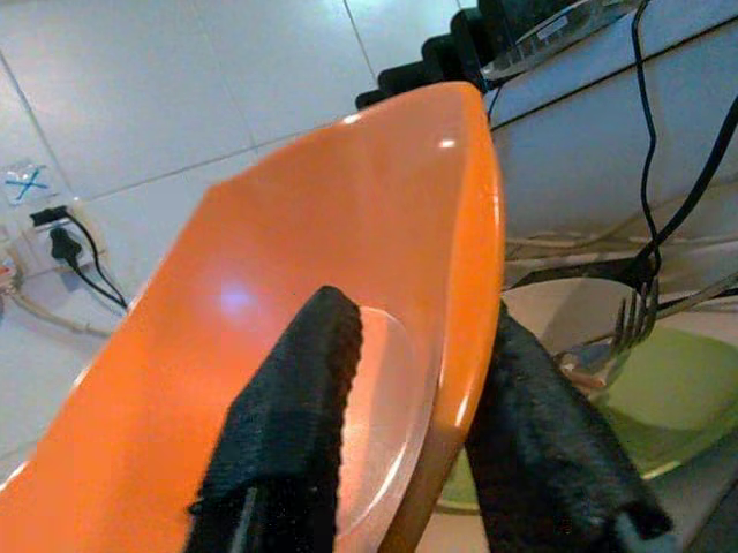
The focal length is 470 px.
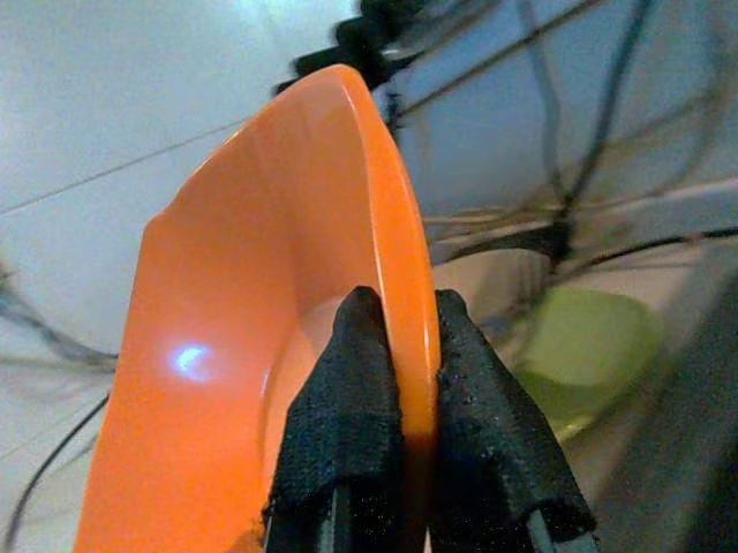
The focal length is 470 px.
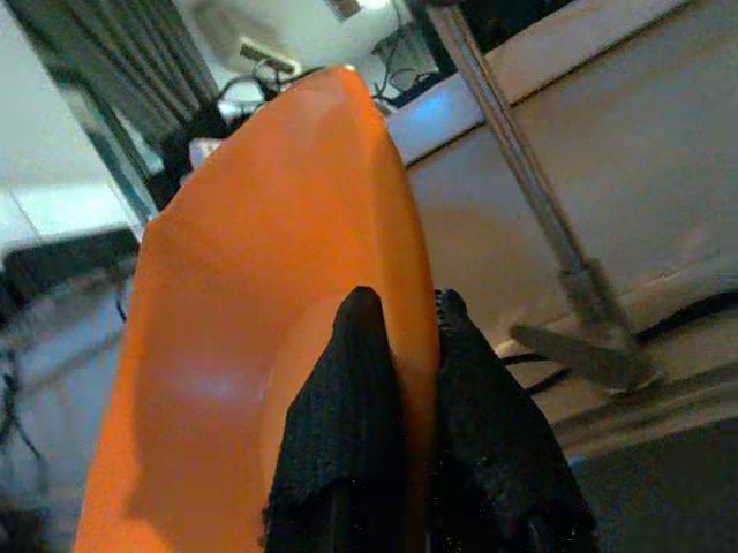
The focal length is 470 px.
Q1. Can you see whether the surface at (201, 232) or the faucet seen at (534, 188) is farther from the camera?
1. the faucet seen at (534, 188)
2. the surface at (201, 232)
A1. 1. the faucet seen at (534, 188)

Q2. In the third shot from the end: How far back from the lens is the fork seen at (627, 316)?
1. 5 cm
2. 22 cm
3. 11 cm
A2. 2. 22 cm

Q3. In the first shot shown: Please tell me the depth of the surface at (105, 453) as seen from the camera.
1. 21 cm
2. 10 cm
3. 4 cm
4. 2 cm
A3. 1. 21 cm

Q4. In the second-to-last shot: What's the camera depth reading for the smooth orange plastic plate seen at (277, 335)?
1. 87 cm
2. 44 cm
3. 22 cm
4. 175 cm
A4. 3. 22 cm

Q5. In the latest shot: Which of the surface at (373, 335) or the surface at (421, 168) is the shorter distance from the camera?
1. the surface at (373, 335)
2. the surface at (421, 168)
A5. 1. the surface at (373, 335)

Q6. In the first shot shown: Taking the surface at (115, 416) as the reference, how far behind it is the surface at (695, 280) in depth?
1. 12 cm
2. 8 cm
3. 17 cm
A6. 3. 17 cm

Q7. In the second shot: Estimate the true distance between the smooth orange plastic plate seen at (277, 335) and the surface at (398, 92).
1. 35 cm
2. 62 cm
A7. 1. 35 cm

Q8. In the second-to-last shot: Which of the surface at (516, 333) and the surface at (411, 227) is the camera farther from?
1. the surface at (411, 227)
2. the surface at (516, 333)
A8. 2. the surface at (516, 333)

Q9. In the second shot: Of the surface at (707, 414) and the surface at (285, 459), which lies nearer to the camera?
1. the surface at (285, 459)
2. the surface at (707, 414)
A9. 1. the surface at (285, 459)

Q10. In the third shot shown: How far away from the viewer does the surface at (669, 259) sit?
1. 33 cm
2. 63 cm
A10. 1. 33 cm

